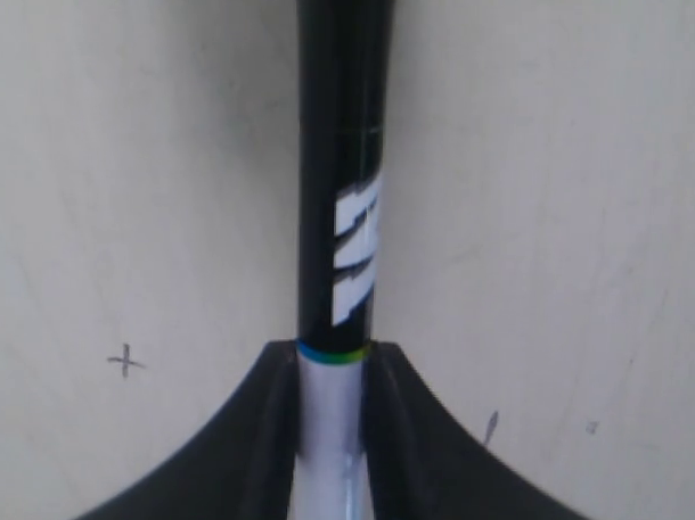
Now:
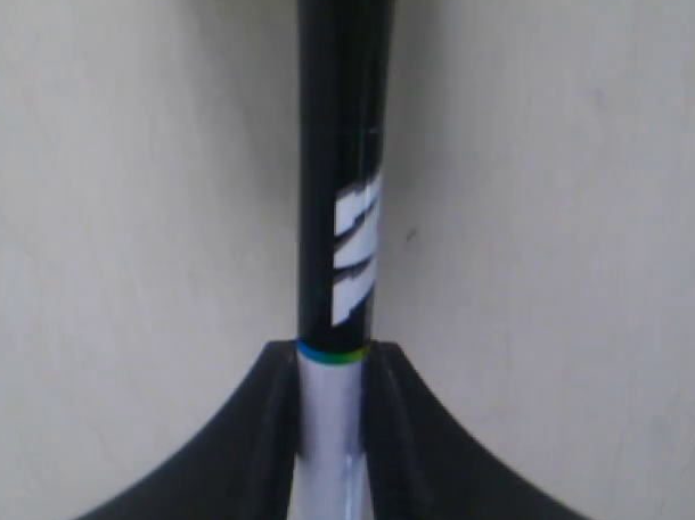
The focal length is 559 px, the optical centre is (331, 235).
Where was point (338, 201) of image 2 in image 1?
moved
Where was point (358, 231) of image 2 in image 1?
moved
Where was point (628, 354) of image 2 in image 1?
[589, 180]
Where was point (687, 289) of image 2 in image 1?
[647, 108]
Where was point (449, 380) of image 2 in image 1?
[412, 206]
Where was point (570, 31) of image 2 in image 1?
out of view
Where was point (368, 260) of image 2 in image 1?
moved
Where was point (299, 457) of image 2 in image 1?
moved
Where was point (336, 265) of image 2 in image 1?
moved
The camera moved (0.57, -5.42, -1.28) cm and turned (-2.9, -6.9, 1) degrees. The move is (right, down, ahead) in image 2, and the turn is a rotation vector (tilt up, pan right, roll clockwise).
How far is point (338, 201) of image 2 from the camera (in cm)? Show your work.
Match in image 1: it moved, so can't triangulate
Depth ≈ 9.0 cm
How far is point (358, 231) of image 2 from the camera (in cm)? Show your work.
Match in image 1: it moved, so can't triangulate
Depth ≈ 9.2 cm
